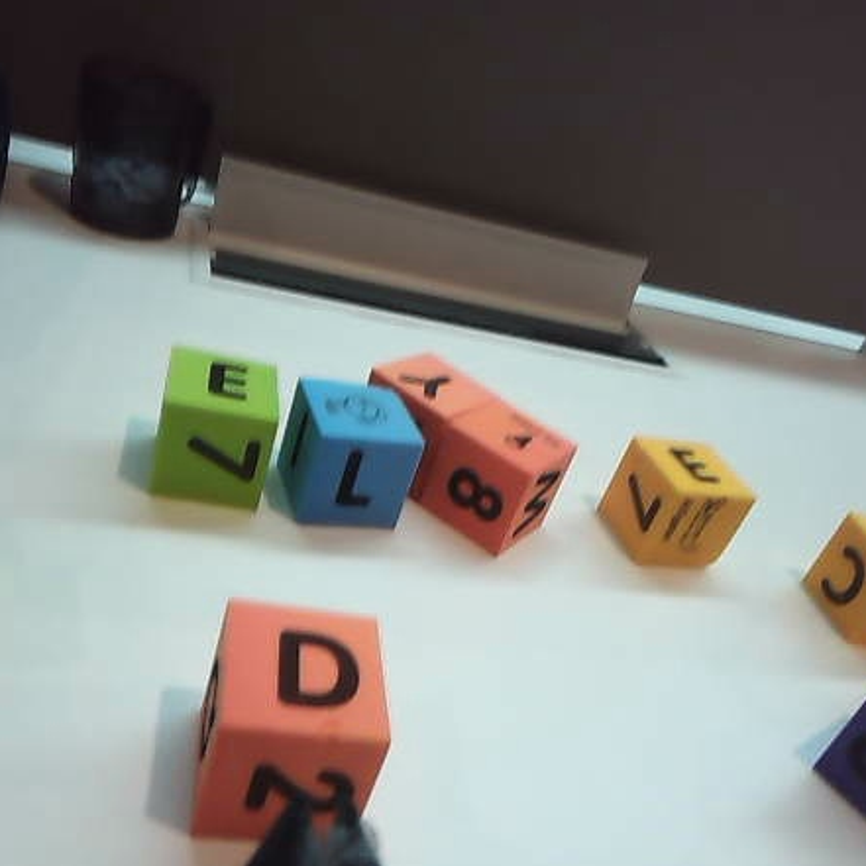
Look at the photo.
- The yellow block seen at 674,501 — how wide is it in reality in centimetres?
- Approx. 6.9 cm.
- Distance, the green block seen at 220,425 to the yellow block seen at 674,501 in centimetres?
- Approx. 22.7 cm.
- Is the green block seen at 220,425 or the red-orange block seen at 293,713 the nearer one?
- The red-orange block.
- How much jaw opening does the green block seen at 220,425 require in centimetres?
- Approx. 4.9 cm.
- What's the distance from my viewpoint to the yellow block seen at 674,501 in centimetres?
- Approx. 44.9 cm.
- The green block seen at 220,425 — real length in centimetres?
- Approx. 6.9 cm.
